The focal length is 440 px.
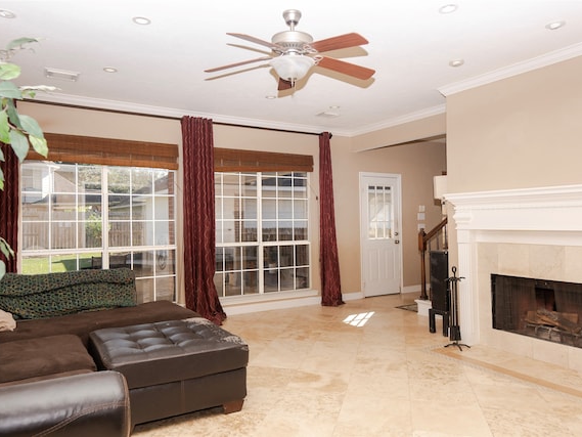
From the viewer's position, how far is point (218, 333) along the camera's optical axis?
3.15m

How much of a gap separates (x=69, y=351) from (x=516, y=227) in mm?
3804

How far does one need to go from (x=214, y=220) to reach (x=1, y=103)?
496cm

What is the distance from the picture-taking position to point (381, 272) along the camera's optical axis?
744 cm

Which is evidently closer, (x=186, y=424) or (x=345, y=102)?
(x=186, y=424)

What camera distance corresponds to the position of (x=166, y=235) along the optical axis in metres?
5.60

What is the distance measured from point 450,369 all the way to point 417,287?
4.16 m

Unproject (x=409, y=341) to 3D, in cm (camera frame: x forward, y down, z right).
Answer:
(465, 130, 126)

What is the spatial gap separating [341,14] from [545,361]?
3422mm

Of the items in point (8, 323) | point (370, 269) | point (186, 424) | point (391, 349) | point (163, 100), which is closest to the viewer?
point (186, 424)

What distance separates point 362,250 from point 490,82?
3.53 m

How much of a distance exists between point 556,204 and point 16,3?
4.37 metres

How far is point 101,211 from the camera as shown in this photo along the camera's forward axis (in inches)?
205

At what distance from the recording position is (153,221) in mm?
5524

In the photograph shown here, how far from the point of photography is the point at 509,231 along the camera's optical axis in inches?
167

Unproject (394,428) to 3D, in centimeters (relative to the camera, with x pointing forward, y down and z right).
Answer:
(270, 129, 64)

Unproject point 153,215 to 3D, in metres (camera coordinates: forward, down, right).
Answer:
(5.53, -0.04, -1.75)

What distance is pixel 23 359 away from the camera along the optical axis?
2519 millimetres

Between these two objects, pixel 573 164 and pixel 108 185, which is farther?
pixel 108 185

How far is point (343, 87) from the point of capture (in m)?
4.72

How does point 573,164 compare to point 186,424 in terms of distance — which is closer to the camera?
point 186,424

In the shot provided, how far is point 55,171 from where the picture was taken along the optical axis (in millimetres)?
4949

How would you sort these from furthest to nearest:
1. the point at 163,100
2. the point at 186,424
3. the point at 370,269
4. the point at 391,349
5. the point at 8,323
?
the point at 370,269
the point at 163,100
the point at 391,349
the point at 8,323
the point at 186,424
